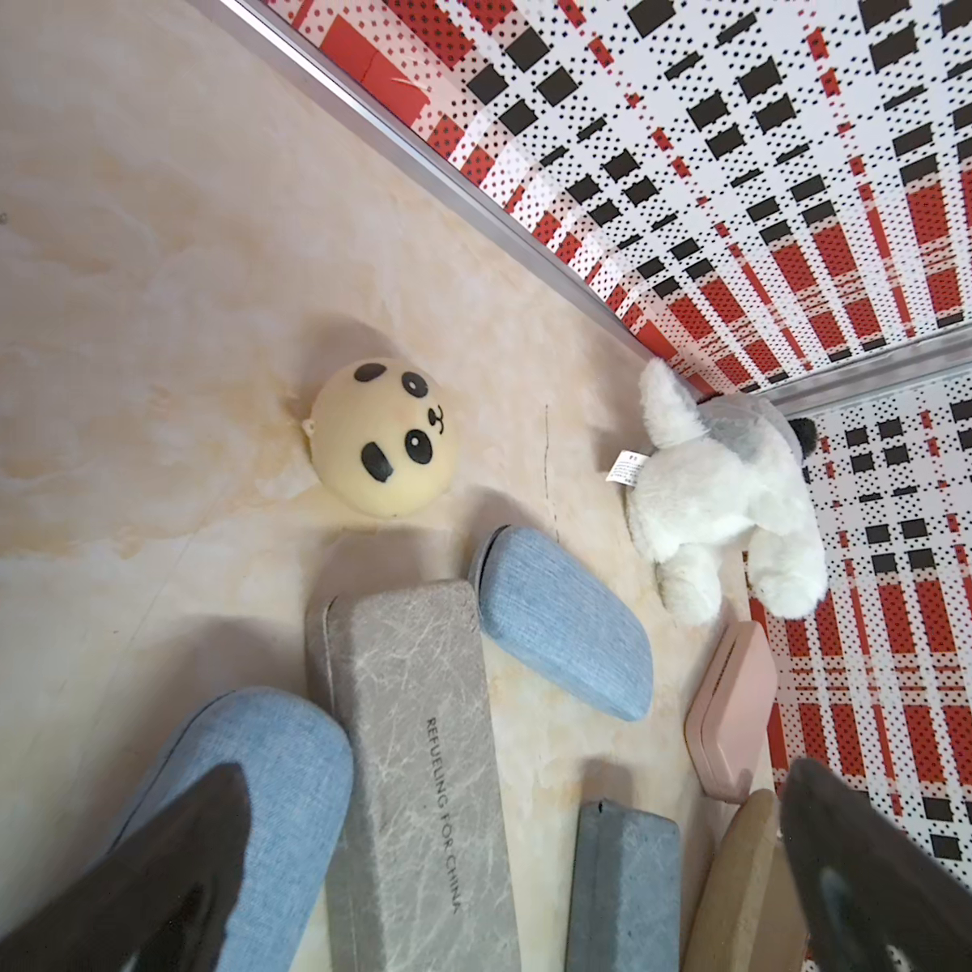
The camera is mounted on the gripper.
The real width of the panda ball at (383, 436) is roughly 6.0 cm.
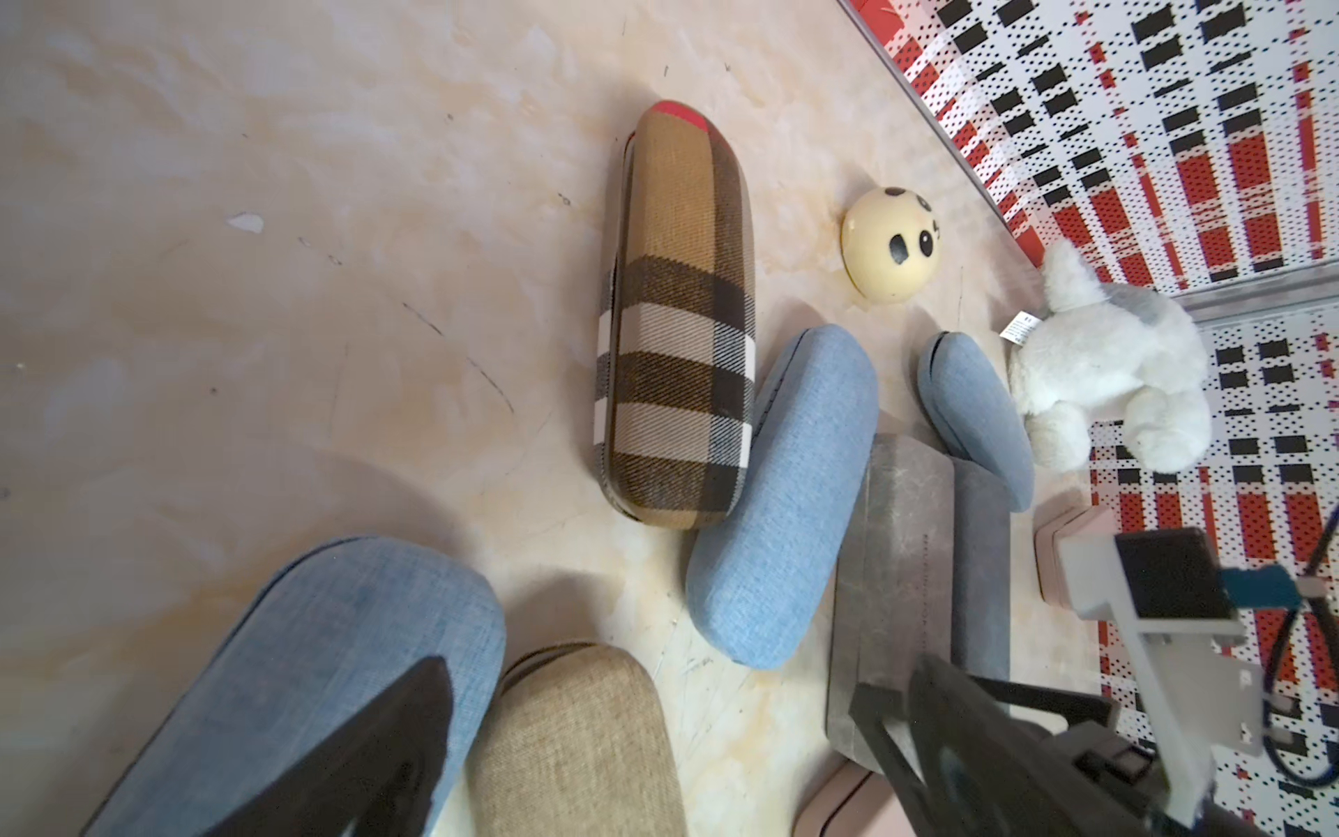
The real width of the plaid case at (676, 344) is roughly 5.9 cm.
